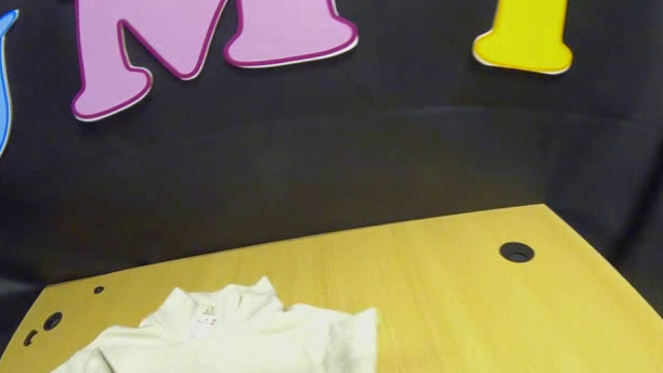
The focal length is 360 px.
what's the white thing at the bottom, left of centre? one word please shirt
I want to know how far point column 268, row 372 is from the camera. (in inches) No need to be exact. Roughly 12in
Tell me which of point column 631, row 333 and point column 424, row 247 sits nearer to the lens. Point column 631, row 333
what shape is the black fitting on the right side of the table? it's round, though it looks a bit oval from this angle.
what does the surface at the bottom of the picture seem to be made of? it looks like light wood or a wood-effect board.
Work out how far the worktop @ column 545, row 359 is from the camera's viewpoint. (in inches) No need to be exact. Roughly 10in
